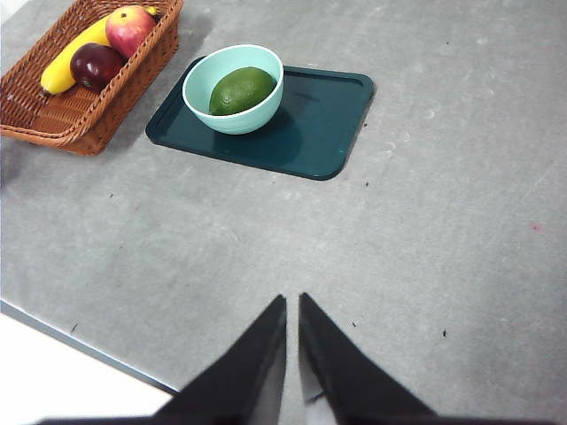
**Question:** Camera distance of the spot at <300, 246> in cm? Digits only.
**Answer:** 40.0

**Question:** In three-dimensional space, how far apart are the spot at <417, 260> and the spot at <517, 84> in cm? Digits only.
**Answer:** 25.4

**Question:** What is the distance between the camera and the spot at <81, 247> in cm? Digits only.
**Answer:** 44.7

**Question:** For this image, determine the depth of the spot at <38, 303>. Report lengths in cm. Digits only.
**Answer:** 41.9

